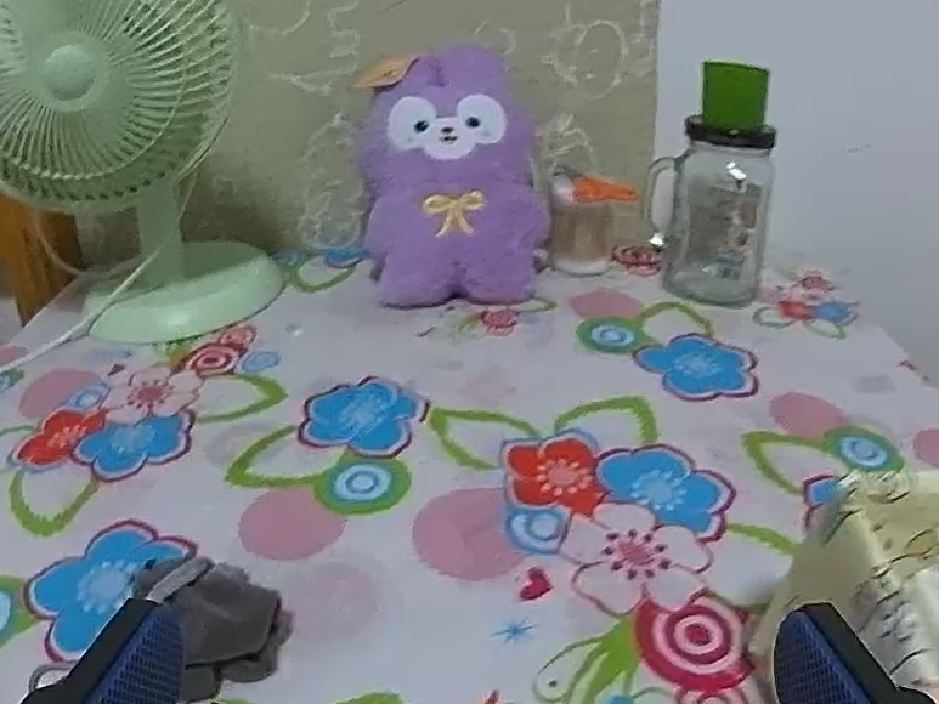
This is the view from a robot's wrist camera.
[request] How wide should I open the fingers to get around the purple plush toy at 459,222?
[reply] 12.7 cm
